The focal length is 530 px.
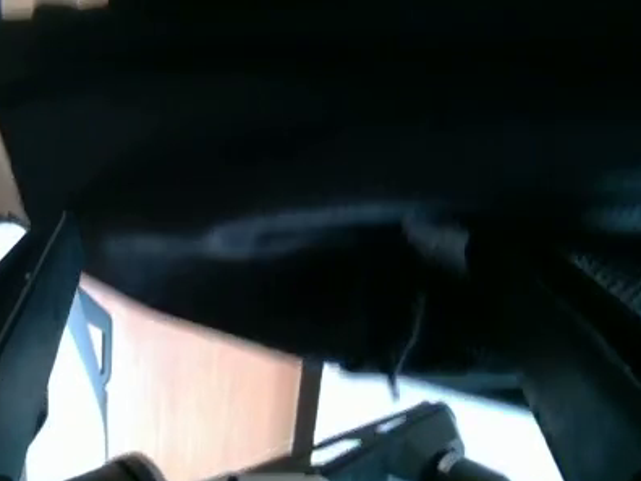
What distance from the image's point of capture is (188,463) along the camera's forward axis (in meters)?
1.56

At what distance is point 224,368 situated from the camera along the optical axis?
1.59 m

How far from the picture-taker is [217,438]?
5.342 feet

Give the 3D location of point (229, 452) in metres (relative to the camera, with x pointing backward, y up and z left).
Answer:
(-1.686, -0.691, 0.300)

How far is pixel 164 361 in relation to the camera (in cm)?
141.1

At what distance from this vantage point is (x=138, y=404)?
137.1 cm

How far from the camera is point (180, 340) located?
4.697ft

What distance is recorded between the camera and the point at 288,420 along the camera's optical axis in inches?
73.28

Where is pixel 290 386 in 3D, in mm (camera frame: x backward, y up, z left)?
(-1832, -504, 109)

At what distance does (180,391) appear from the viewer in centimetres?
147.1

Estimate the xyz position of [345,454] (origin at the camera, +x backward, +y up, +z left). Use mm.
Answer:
(-509, -203, -22)

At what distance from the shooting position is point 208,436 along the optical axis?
1.59m
